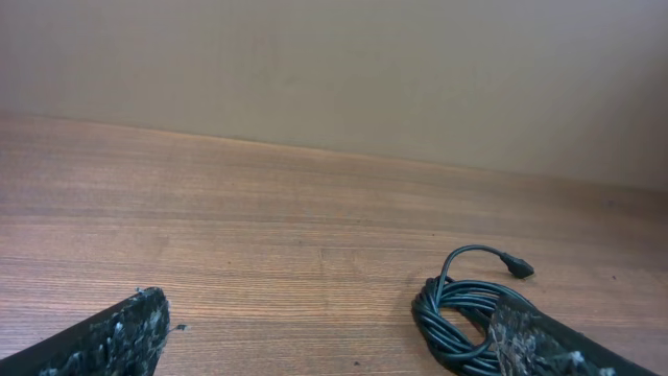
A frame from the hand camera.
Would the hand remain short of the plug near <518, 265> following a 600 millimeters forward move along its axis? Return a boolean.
False
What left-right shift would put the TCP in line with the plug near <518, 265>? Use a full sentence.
Compared with the fingertips, the plug near <518, 265> sits off to the side by 218 millimeters to the right.
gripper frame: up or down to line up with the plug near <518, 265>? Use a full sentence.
For pointing at the plug near <518, 265>, the required vertical shift in the gripper's own frame is down.
